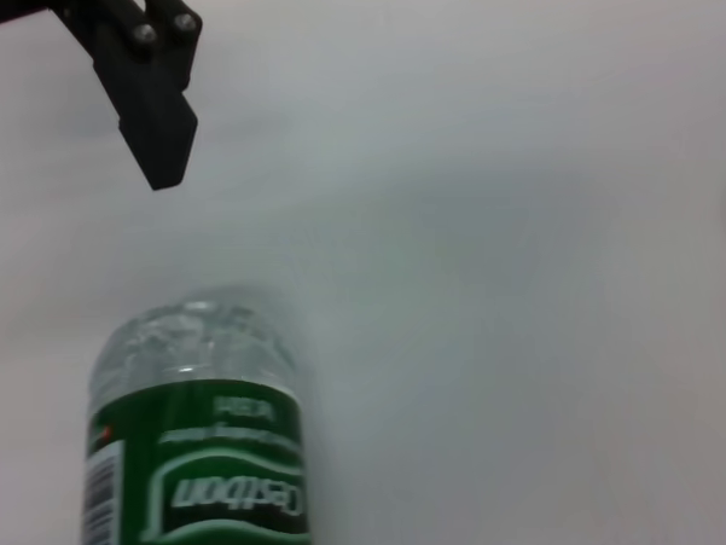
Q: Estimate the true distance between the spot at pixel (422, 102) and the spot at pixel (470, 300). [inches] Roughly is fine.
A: 4 in
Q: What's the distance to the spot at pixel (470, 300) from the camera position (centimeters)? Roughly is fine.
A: 27 cm
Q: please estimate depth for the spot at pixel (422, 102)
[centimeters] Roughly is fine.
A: 33 cm
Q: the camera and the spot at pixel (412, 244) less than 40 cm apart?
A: yes
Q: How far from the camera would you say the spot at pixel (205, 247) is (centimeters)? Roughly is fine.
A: 29 cm
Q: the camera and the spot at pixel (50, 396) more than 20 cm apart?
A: yes
